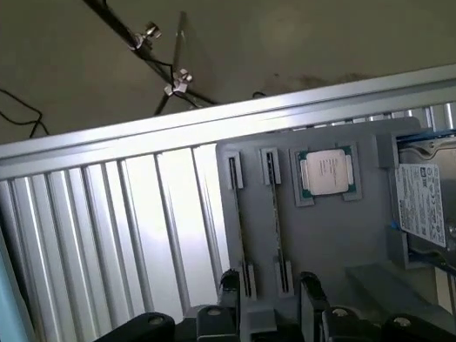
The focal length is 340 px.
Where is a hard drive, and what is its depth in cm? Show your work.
Pixel: (445, 176)
Edges: (442, 138), (454, 273)
Apparent span = √((454 − 442)² + (273 − 138)²) = 136 px
True span ≈ 9.7 cm
Distance from the camera = focal length × true span ÷ apparent span = 340 × 9.7 ÷ 136 = 24.2 cm
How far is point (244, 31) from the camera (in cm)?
121.6
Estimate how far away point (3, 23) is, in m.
1.246
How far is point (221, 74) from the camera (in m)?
1.217
